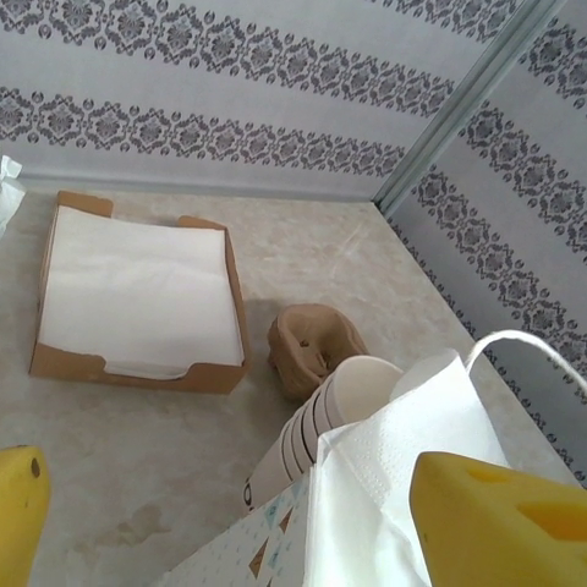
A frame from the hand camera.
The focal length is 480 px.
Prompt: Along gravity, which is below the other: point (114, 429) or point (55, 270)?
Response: point (114, 429)

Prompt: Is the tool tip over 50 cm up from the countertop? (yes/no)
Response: no

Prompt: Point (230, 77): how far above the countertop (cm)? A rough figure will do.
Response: roughly 17 cm

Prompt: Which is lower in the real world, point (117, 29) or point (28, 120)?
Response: point (28, 120)

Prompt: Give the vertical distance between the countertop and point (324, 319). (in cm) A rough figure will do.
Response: roughly 7 cm

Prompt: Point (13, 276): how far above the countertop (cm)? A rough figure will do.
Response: roughly 0 cm

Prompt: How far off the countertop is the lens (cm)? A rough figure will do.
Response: roughly 43 cm

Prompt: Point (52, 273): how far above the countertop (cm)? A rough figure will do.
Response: roughly 4 cm

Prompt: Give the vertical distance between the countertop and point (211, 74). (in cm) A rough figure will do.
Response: roughly 17 cm

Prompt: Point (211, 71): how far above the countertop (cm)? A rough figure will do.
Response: roughly 17 cm

